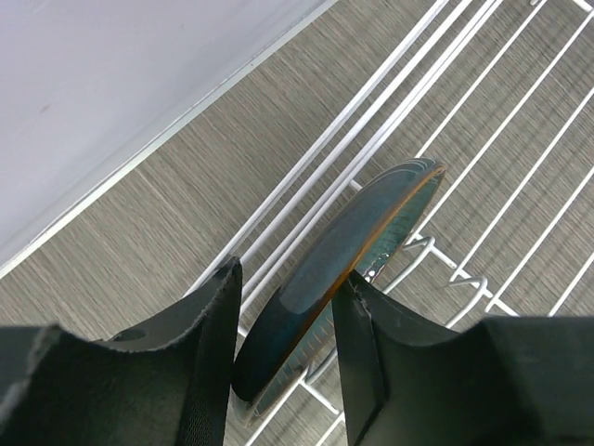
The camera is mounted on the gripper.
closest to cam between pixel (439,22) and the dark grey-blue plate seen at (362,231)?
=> The dark grey-blue plate seen at (362,231) is closer.
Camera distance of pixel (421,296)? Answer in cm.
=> 23.4 cm.
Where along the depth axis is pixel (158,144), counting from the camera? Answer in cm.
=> Around 23.9 cm.
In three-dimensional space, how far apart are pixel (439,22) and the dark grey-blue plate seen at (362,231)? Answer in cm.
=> About 21.2 cm, straight-line.
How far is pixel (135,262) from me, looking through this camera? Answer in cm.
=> That's 23.1 cm.
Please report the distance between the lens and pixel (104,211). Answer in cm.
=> It's about 23.4 cm away.
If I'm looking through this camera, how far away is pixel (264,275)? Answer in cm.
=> Estimated at 23.2 cm.
